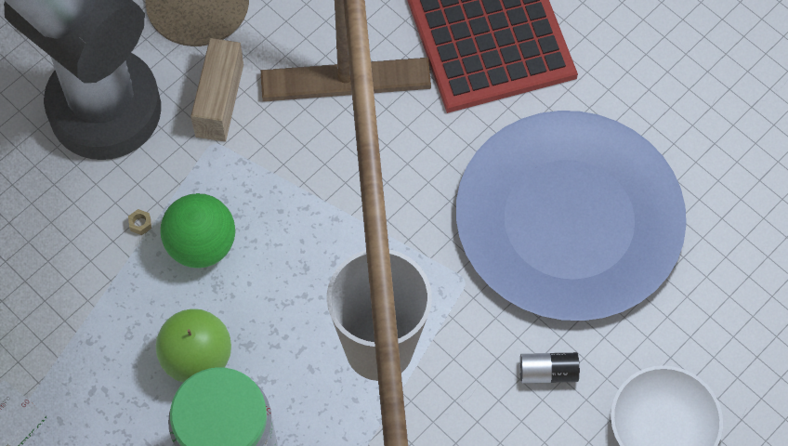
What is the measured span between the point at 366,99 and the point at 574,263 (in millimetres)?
476

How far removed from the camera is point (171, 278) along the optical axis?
150.9 centimetres

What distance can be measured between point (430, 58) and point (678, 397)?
15.64 inches

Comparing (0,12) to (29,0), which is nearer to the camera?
(29,0)

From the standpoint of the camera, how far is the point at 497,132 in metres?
1.552

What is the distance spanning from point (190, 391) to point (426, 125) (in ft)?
1.244

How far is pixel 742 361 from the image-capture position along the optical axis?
4.858 feet

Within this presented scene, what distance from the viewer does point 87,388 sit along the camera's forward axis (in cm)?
146.6

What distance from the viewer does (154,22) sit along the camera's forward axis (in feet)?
5.288

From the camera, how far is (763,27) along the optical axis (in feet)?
5.313

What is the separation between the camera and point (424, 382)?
1471 mm

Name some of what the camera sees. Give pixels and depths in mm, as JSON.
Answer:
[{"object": "cup", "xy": [358, 309], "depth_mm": 1182}, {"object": "plate", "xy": [571, 216], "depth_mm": 1532}]

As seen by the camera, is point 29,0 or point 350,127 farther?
point 350,127

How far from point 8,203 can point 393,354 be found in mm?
636

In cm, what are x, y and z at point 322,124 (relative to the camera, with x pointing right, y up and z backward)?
(-6.7, 9.2, -157.3)

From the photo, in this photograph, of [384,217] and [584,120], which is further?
[584,120]

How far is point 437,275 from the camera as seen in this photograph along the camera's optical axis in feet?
4.959

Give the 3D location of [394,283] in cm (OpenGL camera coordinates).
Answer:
(0.0, -4.2, -115.4)
